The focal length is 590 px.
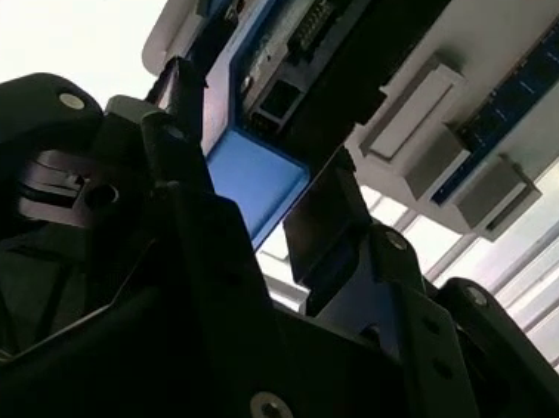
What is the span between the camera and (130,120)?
0.111 metres

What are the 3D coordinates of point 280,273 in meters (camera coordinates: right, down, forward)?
(0.000, 0.038, 0.355)

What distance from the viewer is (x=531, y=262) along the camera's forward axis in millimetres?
368

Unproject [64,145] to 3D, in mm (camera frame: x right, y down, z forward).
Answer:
(-37, -11, 97)

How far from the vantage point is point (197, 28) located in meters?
0.230

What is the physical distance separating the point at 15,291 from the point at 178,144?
1.339 m

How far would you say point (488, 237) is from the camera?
1.032ft

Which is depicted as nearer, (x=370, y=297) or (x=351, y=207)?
(x=370, y=297)

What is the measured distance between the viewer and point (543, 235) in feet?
1.172

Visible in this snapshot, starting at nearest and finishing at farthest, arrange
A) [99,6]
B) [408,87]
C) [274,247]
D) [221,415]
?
[221,415], [99,6], [408,87], [274,247]

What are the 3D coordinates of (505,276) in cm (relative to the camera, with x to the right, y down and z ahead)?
(13.5, 4.0, 37.4)

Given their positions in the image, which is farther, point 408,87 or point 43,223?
point 408,87

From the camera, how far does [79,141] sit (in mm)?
99

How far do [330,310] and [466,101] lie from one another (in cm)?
20.5

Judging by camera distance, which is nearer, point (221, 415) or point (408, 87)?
point (221, 415)

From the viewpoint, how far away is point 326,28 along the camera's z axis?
11.6 cm

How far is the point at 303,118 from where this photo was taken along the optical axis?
0.399 feet

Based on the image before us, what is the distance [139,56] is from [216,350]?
0.761ft

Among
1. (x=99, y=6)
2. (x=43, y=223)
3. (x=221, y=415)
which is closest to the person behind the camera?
(x=221, y=415)

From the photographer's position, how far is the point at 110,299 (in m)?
0.093

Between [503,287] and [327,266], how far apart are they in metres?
0.283

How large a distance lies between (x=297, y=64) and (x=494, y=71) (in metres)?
0.198

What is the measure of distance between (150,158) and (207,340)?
43 mm
